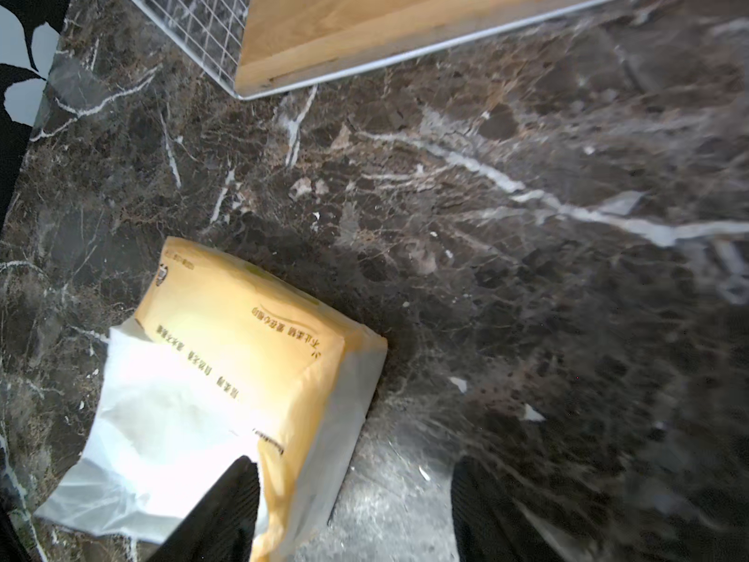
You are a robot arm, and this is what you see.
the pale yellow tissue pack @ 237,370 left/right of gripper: Left
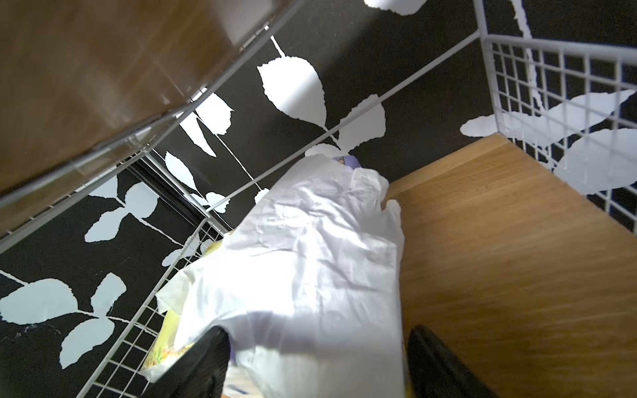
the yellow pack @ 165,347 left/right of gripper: Left
